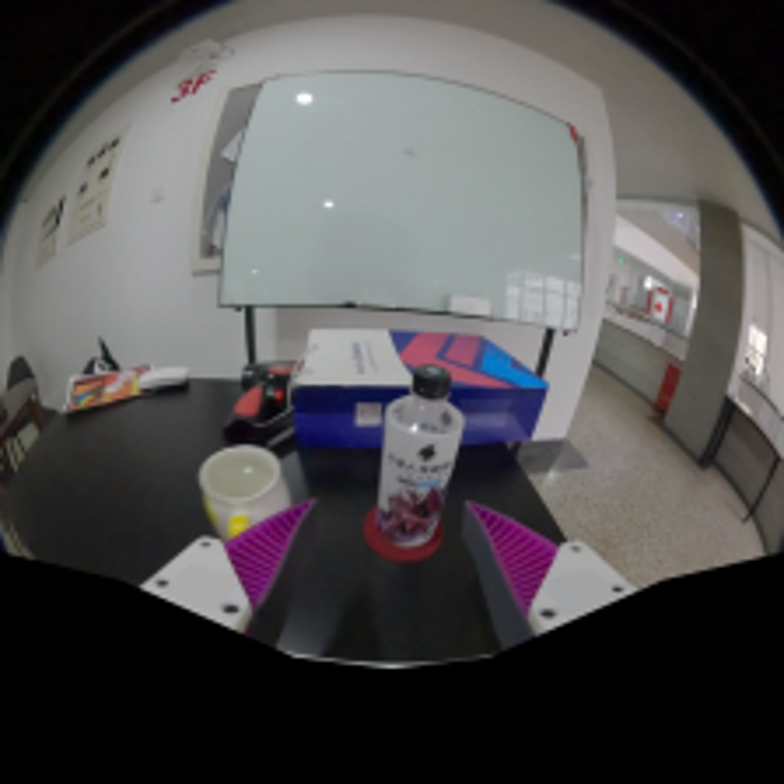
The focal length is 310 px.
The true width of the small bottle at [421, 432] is 6 centimeters.
